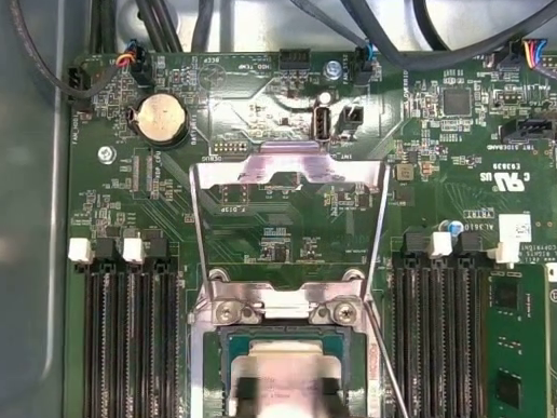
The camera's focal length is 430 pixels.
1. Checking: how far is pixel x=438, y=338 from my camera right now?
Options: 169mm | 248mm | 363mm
169mm
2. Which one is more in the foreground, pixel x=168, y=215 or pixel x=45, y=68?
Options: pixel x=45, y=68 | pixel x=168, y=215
pixel x=45, y=68
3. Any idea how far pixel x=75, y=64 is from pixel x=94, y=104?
20mm
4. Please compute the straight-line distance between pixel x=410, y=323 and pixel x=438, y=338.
12mm
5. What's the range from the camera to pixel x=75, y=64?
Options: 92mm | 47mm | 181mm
181mm
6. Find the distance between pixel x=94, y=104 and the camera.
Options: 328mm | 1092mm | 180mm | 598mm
180mm
